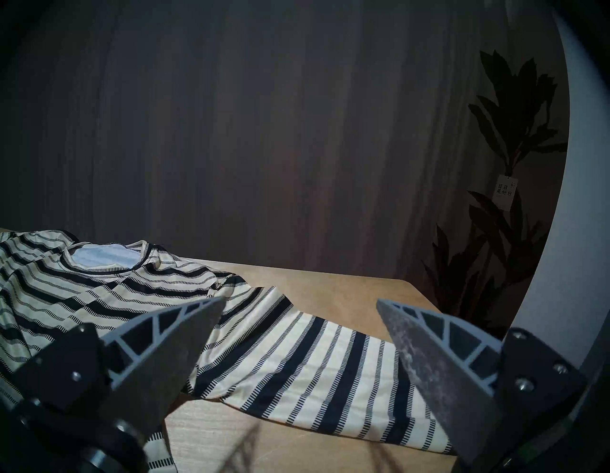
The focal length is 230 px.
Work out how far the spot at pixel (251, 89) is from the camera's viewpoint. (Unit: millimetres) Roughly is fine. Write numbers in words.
Eight hundred fifty-three millimetres
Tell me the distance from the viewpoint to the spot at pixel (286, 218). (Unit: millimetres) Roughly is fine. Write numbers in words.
One thousand twenty-three millimetres
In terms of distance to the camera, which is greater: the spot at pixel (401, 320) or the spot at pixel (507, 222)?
The spot at pixel (507, 222)
